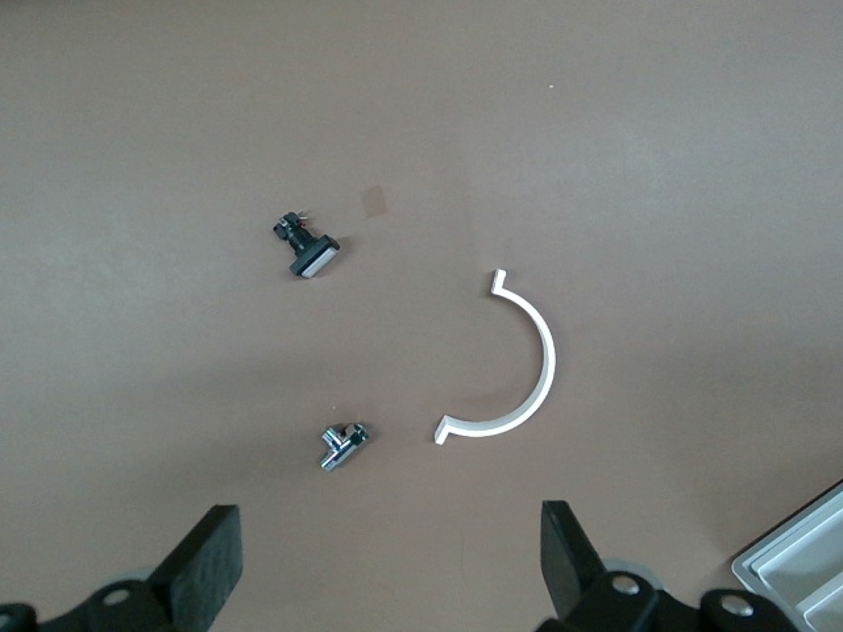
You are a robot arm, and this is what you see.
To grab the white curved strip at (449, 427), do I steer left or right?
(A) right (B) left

A

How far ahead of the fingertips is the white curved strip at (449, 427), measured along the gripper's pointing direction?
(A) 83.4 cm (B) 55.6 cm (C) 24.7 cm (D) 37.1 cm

D

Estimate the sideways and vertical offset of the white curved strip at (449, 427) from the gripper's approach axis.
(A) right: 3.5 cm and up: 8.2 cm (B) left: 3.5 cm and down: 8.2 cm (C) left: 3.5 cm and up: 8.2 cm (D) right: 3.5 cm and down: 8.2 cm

D

